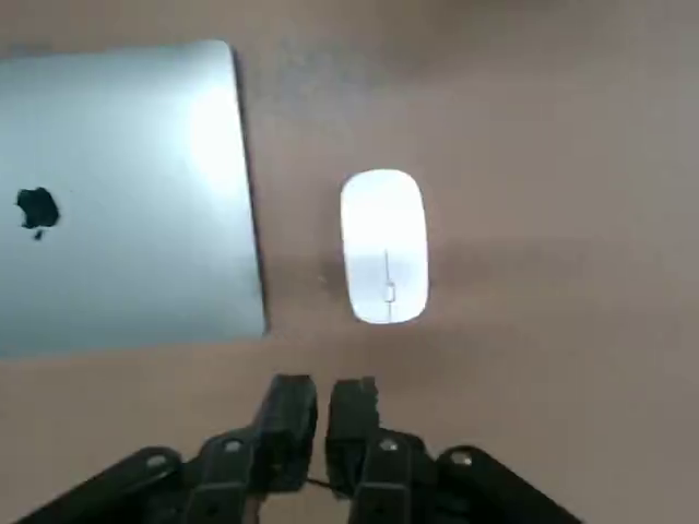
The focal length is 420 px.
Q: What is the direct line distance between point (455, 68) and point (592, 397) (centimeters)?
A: ~27.4 centimeters
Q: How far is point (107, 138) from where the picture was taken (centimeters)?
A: The camera is 29.4 centimeters from point (107, 138).
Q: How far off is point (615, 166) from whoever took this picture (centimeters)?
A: It's roughly 30.5 centimeters from the lens.
